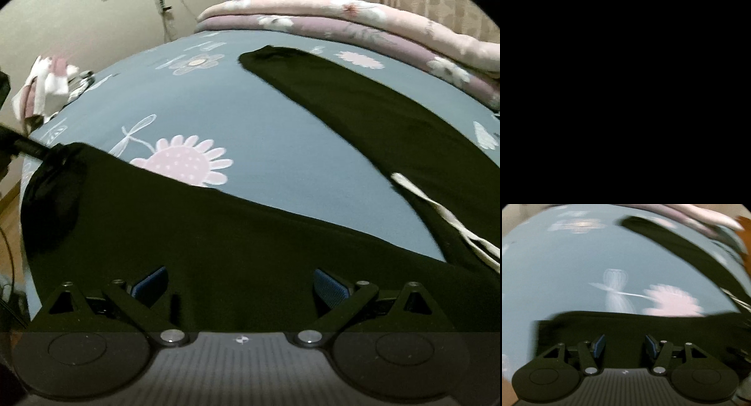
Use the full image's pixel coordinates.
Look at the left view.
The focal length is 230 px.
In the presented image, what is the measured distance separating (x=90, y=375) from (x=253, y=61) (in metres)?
0.598

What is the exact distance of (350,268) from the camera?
6.23 inches

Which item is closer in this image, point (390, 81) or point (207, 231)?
point (207, 231)

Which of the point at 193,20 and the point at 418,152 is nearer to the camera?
the point at 418,152

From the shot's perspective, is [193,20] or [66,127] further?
[193,20]

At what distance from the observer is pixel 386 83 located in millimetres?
381

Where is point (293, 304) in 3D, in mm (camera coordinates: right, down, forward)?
(35, 64, 152)

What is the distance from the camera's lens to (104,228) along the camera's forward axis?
0.217 metres

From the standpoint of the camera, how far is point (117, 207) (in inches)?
9.12

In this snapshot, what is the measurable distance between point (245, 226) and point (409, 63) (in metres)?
0.842

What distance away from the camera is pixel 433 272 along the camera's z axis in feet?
0.440

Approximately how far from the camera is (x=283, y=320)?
147 millimetres

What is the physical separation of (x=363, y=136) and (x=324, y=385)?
0.963 ft

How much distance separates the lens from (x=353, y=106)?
30.9 centimetres

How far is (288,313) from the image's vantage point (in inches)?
5.87

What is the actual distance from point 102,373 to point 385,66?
76.8 centimetres

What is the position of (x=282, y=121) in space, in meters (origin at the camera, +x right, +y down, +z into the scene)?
(0.054, -0.131, 0.306)
